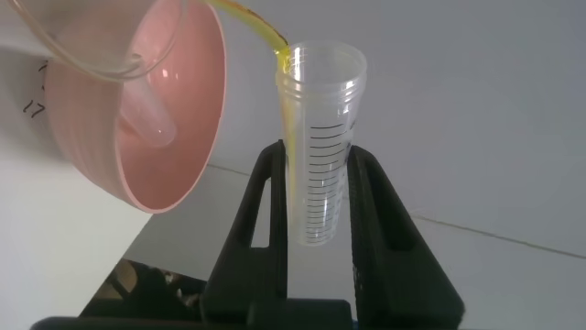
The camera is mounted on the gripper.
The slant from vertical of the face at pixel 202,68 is 24 deg.
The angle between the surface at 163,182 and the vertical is 19 deg.
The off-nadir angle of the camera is 87 deg.
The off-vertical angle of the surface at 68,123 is 19 deg.
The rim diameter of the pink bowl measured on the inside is 13.6 cm.
